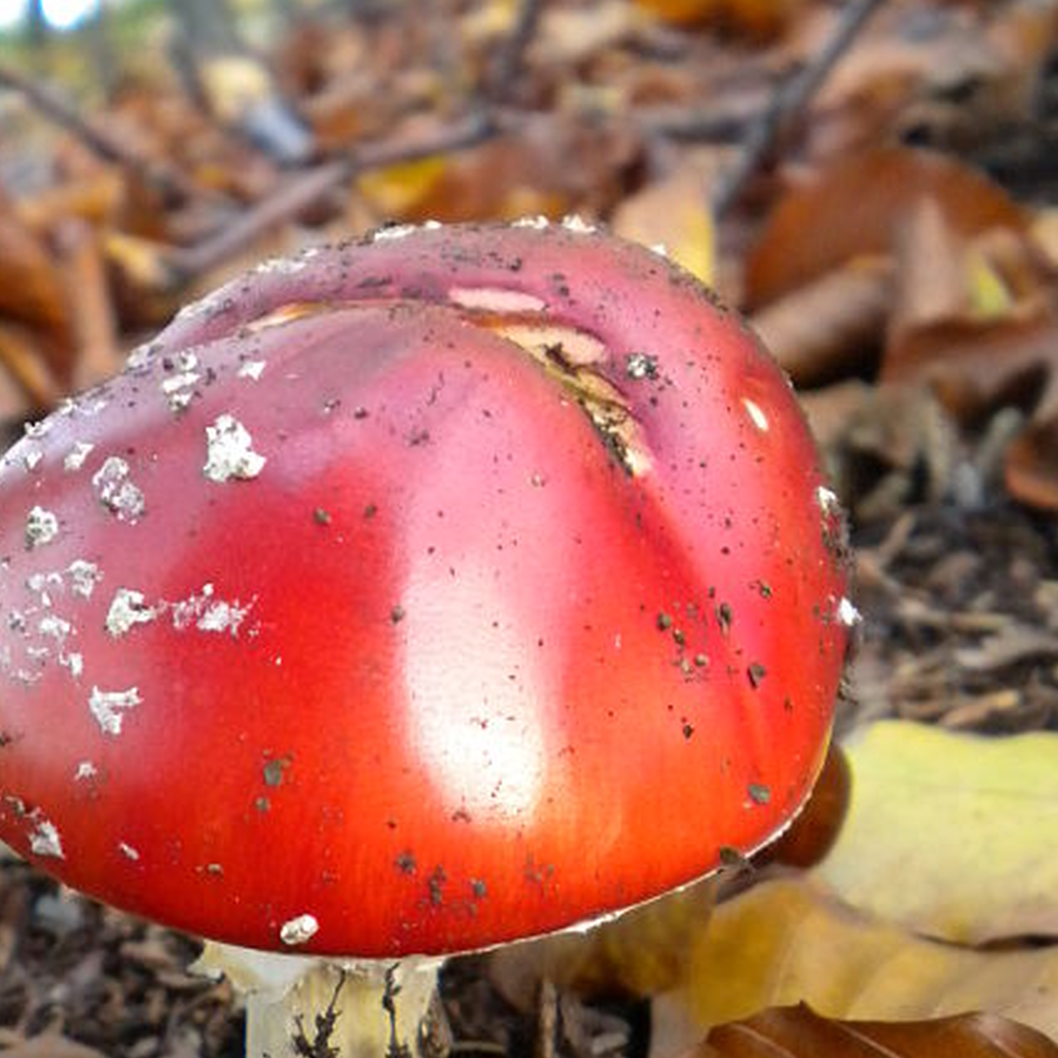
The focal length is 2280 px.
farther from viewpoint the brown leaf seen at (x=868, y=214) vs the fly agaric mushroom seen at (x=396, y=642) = brown leaf
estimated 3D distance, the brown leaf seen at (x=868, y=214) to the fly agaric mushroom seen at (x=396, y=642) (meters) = 0.212
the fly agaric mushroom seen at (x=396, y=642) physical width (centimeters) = 8.9
